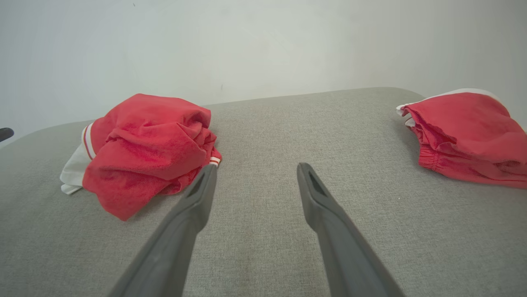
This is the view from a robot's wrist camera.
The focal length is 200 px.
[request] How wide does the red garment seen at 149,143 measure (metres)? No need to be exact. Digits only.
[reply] 0.16
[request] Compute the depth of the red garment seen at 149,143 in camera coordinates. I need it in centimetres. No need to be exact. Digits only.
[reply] 19
